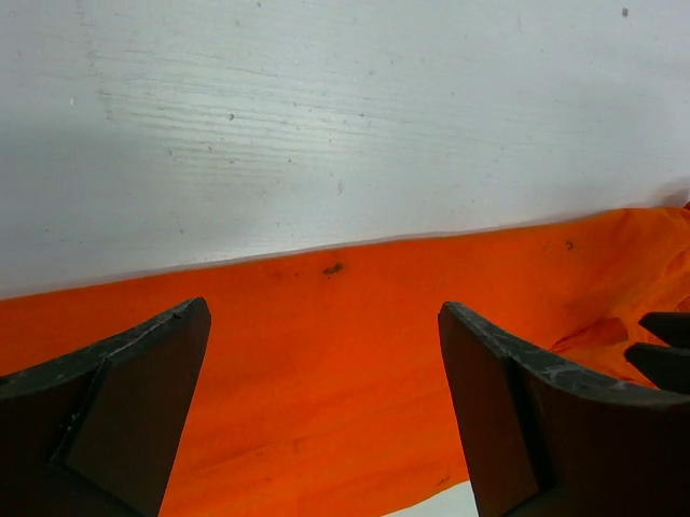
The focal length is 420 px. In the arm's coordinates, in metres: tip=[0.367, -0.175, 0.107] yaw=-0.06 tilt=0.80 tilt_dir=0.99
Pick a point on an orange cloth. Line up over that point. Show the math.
Orange cloth: pixel (321, 415)
Going straight down, the gripper lands at: (253, 262)
Error right in the image ≈ 0.039 m
Error up in the image ≈ -0.103 m
Image right, in the arm's axes = (cos(yaw), sin(yaw)) = (cos(-0.06), sin(-0.06)) = (0.998, -0.060)
Image up, in the arm's axes = (-sin(yaw), cos(yaw)) = (0.060, 0.998)
Move = error right * image right + error up * image up = 0.039 * (0.998, -0.060) + (-0.103) * (0.060, 0.998) = (0.033, -0.105) m
Target = tip + move = (0.367, -0.175) + (0.033, -0.105) = (0.400, -0.280) m
Distance to move = sqrt(0.033^2 + (-0.105)^2) = 0.110 m
Lined up before the move (within 0.02 m)? 0.110 >= 0.02, so no
